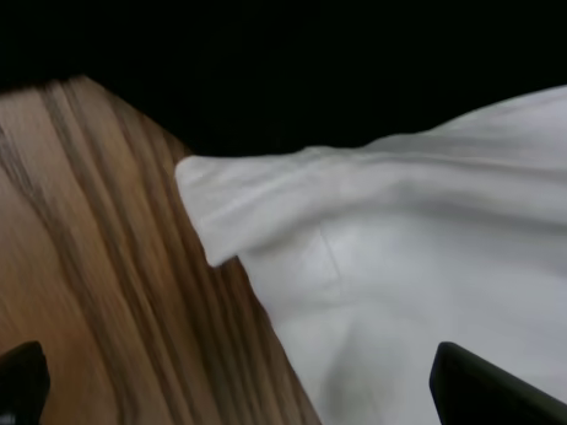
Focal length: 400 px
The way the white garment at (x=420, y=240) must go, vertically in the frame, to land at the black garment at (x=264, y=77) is up.
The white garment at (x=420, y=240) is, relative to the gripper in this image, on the right.
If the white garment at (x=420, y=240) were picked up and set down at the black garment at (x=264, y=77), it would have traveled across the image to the left.
